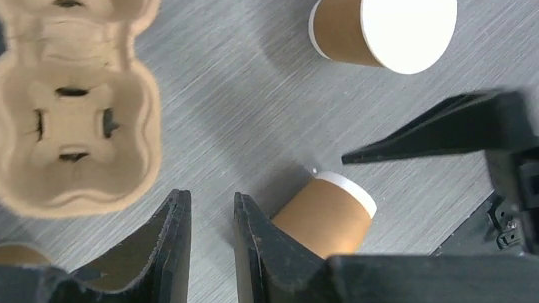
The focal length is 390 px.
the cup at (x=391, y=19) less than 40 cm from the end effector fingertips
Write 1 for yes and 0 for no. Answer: 1
